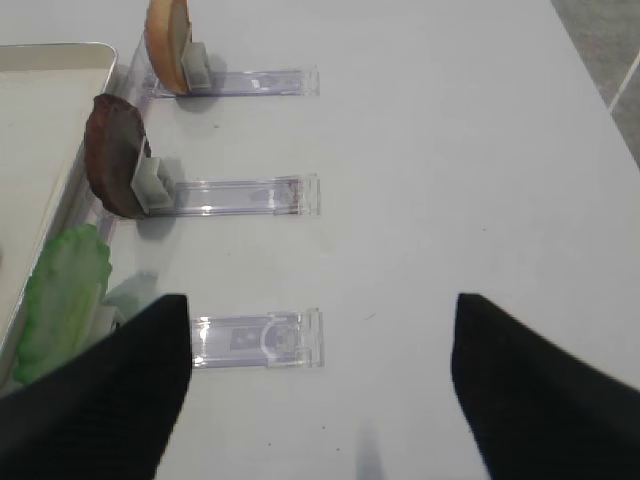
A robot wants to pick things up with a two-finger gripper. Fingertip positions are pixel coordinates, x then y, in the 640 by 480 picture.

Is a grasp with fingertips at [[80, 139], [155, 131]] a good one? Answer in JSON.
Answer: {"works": true}

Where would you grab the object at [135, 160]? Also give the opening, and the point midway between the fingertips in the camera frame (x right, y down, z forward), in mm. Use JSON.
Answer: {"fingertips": [[74, 138], [158, 137]], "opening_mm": 61, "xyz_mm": [-151, -64, 360]}

